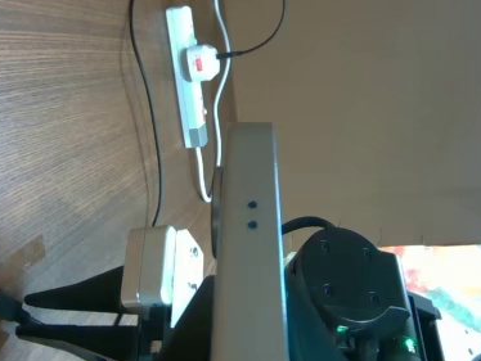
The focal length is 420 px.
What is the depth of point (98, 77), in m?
0.381
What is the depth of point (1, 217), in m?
0.257
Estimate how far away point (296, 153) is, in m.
1.007
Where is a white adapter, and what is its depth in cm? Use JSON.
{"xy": [194, 62], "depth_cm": 56.2}
